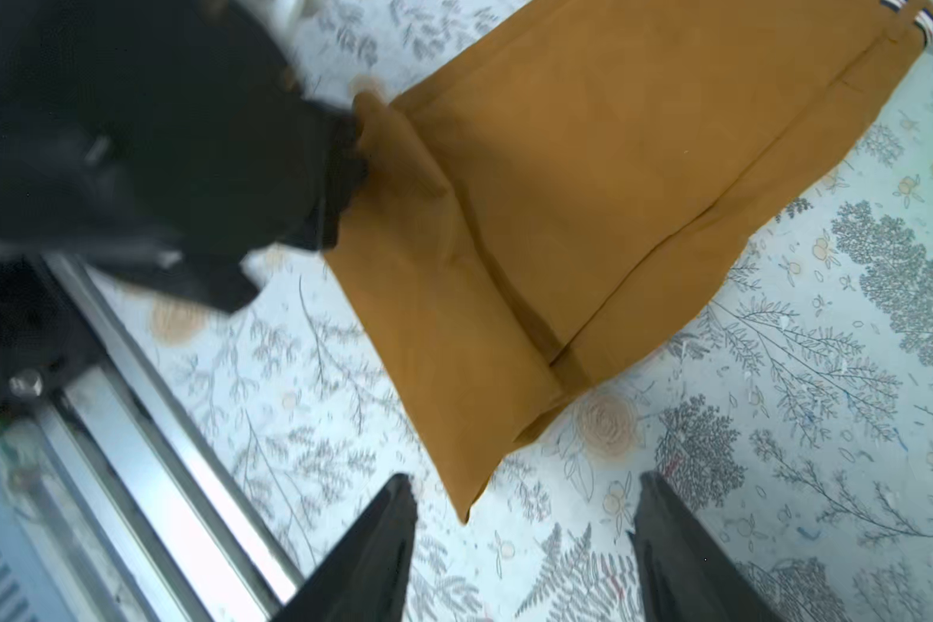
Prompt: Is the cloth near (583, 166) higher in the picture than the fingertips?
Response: yes

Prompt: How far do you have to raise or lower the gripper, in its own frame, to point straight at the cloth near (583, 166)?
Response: up by 2.0 cm

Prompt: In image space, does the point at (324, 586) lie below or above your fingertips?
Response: below

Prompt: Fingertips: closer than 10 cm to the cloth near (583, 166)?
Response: no

